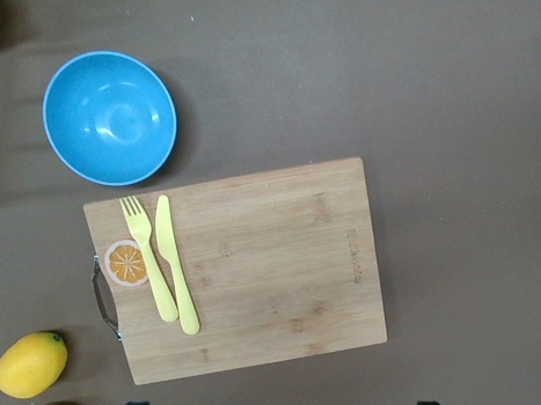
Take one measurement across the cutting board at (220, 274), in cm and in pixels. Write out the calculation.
True span: about 32.4 cm
Edges: (111, 293), (375, 249)
Span in the image = sqrt((375 - 111)^2 + (293 - 249)^2) = 268 px
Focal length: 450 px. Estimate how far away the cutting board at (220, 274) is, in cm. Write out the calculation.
Distance = focal length * true span / span in the image = 450 * 32.4 / 268 = 54.4 cm
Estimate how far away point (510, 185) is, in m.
0.552
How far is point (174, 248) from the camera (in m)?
0.530
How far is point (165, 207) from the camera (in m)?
0.521
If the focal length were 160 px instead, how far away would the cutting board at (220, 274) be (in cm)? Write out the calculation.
Distance = focal length * true span / span in the image = 160 * 32.4 / 268 = 19.3 cm
